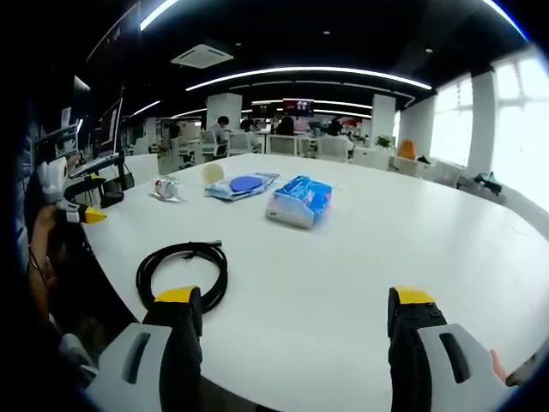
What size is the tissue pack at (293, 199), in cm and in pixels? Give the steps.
Physical span ≈ 11.9 cm
Edge pixels: (272, 193), (327, 209)
Span in the image = sqrt((327 - 272)^2 + (209 - 193)^2) = 57 px
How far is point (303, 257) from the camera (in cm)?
25.8
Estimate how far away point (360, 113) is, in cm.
468.1
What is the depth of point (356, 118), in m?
4.770
